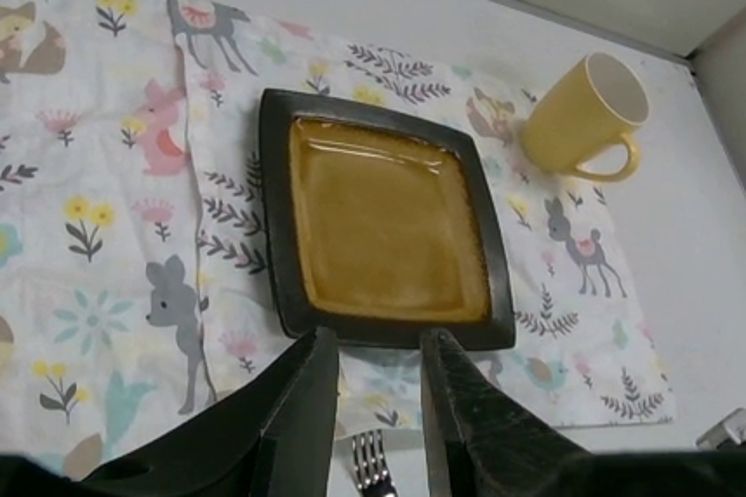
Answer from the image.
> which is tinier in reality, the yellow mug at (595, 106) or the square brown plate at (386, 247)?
The yellow mug
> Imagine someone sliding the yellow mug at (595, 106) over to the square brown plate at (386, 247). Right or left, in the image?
Left
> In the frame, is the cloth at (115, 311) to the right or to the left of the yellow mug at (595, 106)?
Left
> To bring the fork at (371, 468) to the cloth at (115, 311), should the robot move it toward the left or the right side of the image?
Left
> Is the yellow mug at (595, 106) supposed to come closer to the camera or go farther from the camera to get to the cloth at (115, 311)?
Closer
